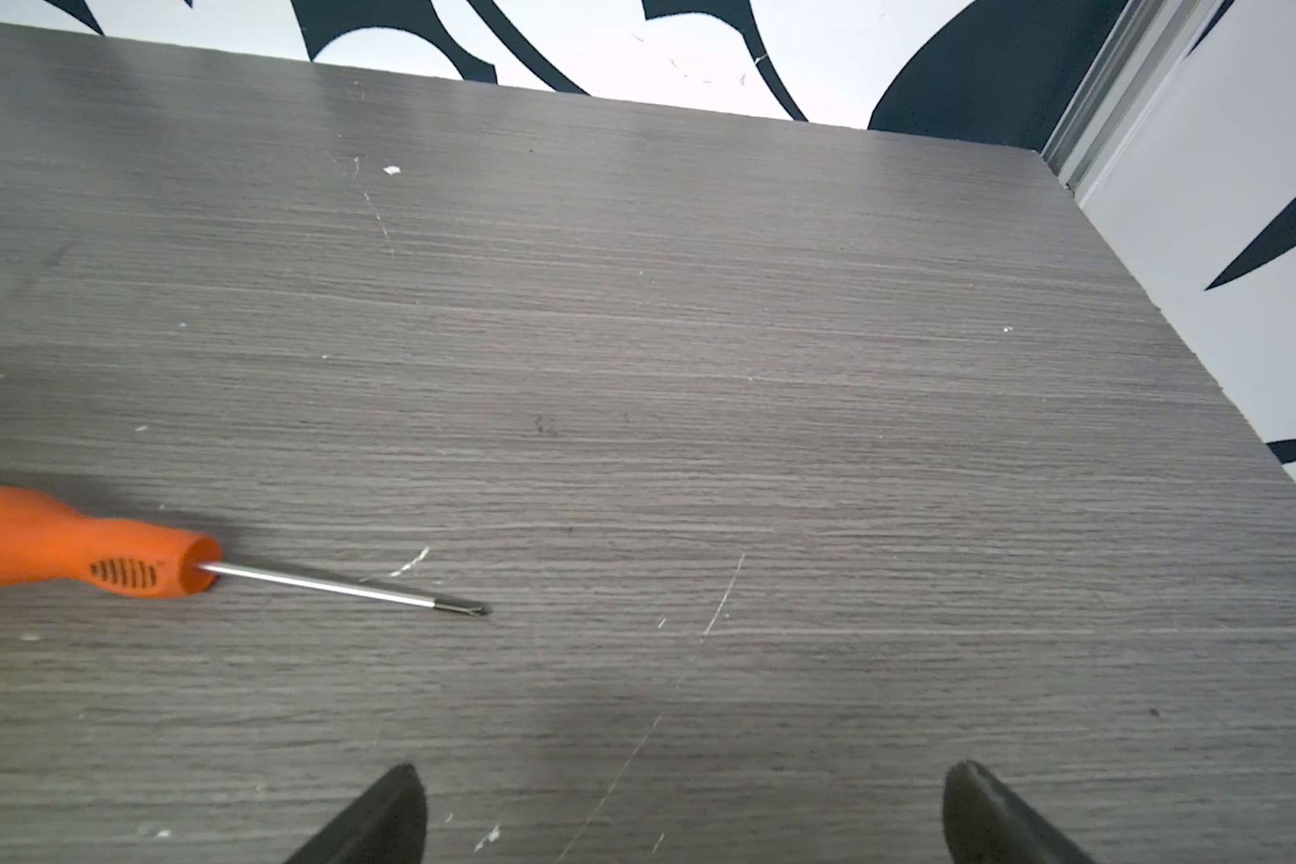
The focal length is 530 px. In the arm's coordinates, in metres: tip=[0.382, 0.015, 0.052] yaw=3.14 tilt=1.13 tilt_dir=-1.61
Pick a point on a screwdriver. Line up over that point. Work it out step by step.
Screwdriver: pixel (88, 557)
Where the gripper would land: (673, 820)
Gap right in the picture ≈ -0.147 m
Gap up in the picture ≈ 0.051 m
Picture right, in the arm's axes = (cos(yaw), sin(yaw)) = (cos(3.14), sin(3.14)) = (-1.000, 0.002)
Picture up, in the arm's axes = (-sin(yaw), cos(yaw)) = (-0.002, -1.000)
Move = gap right × picture right + gap up × picture up = -0.147 × (-1.000, 0.002) + 0.051 × (-0.002, -1.000) = (0.147, -0.051) m
Goal = tip + move = (0.382, 0.015) + (0.147, -0.051) = (0.529, -0.036) m
Distance to move = √(0.147² + (-0.051)²) = 0.156 m
Already lined up (within 0.02 m)? 0.156 ≥ 0.02, so no
